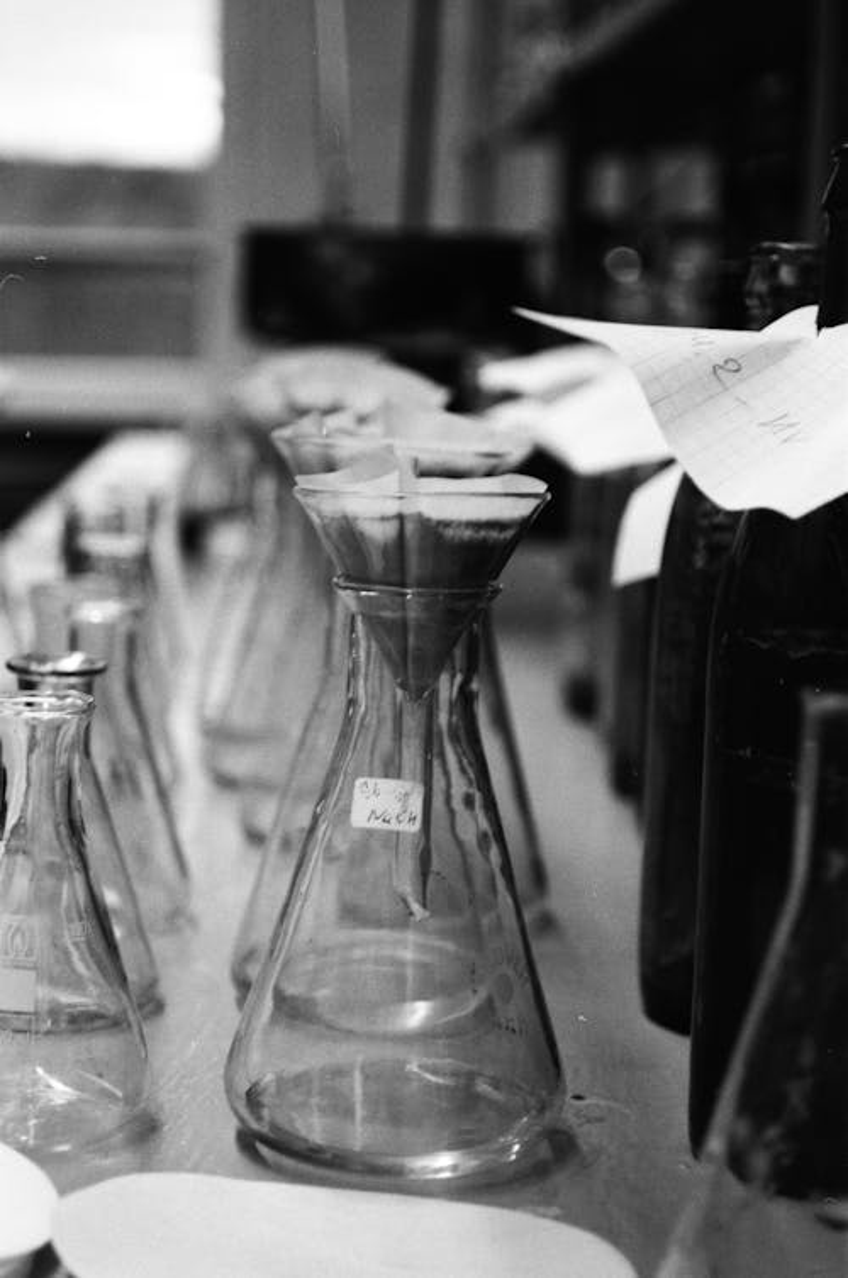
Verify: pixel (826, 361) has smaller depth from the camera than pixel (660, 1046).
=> yep
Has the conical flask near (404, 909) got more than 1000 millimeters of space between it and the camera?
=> nope
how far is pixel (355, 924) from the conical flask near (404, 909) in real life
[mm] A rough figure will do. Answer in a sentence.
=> Measured in 3D, the distance from the conical flask near (404, 909) to pixel (355, 924) is 19 millimeters.
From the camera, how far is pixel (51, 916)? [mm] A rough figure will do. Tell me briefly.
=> The range from the camera to pixel (51, 916) is 816 millimeters.
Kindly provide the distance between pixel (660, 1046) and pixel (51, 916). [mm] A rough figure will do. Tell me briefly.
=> Pixel (660, 1046) and pixel (51, 916) are 222 millimeters apart.
